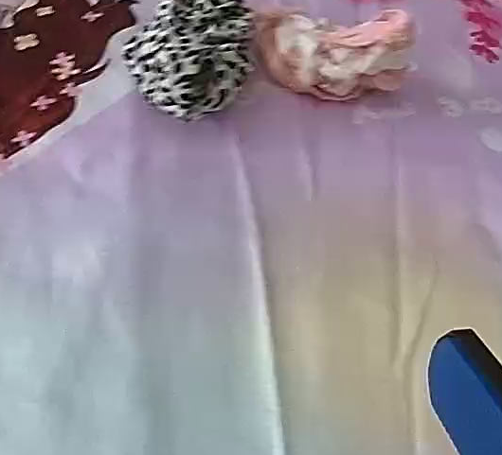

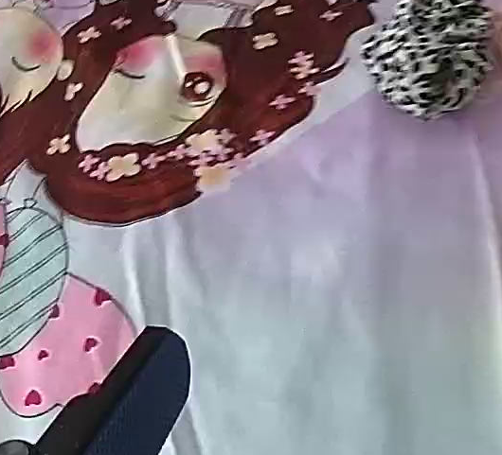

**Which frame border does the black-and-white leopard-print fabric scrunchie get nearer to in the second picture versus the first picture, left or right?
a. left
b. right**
b

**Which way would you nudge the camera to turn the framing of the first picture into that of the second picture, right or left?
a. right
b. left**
b

